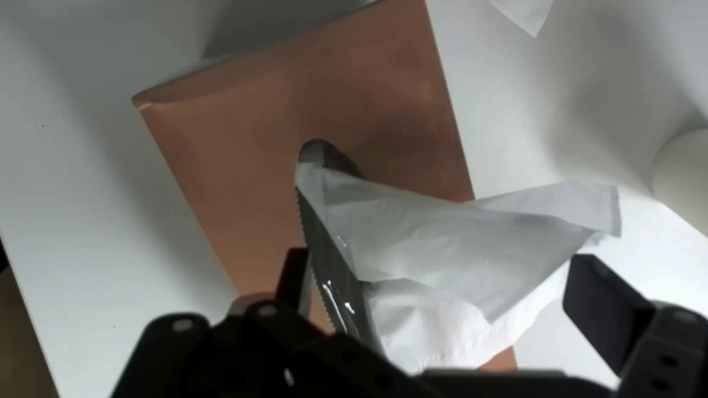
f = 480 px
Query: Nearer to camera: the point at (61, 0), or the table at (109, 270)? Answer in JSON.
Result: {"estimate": "point at (61, 0)"}
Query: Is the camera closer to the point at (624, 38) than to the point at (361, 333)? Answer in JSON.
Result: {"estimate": false}
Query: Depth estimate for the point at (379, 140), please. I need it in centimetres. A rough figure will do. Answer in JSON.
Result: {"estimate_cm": 19}
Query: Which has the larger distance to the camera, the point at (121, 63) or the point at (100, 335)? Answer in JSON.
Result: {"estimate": "point at (100, 335)"}
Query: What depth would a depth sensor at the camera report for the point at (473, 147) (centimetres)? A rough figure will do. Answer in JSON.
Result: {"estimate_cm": 32}
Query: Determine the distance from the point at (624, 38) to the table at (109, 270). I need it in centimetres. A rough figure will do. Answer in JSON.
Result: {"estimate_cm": 38}
